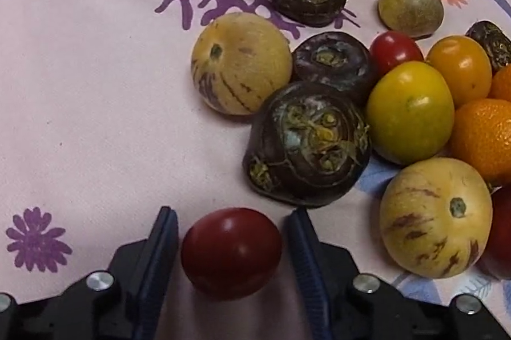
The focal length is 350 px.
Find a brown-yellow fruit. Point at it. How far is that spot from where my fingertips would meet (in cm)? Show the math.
Where the fingertips would meet: at (231, 218), depth ≈ 13.1 cm
Brown-yellow fruit: at (239, 57), depth ≈ 12.6 cm
Forward = object depth - fingertip depth = 12.6 - 13.1 = -0.5 cm
Right of the fingertips ≈ 0.3 cm
Down from the fingertips ≈ -6.0 cm
Distance = √(forward² + right² + down²) = √((-0.5)² + 0.3² + (-6.0)²) = 6.0 cm
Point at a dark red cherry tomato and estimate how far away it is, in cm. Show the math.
Pixel: (233, 250)
Edge pixels: (187, 275), (278, 229)
Apparent span = √((278 - 187)² + (275 - 229)²) = 102 px
True span ≈ 3.1 cm
Depth = focal length · true span / apparent span = 350 · 3.1 / 102 = 10.6 cm
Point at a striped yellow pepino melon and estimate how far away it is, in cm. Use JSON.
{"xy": [436, 206], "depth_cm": 9.9}
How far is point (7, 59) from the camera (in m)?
0.160
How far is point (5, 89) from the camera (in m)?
0.150
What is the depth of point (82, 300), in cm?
6.8
